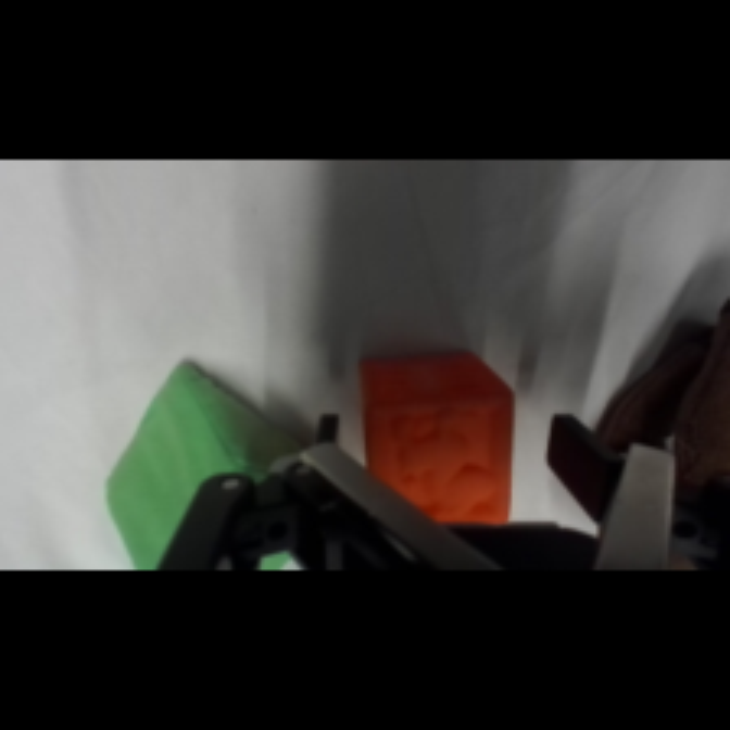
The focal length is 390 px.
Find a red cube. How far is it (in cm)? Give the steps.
Pixel: (438, 438)
Endpoints: (366, 438), (510, 438)
Size in the image = 510 − 366 = 144 px
Real size ≈ 5.4 cm
Depth = focal length × real size ÷ size in the image = 390 × 5.4 ÷ 144 = 14.6 cm
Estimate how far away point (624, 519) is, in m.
0.082
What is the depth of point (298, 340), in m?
0.185
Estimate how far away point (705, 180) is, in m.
0.172
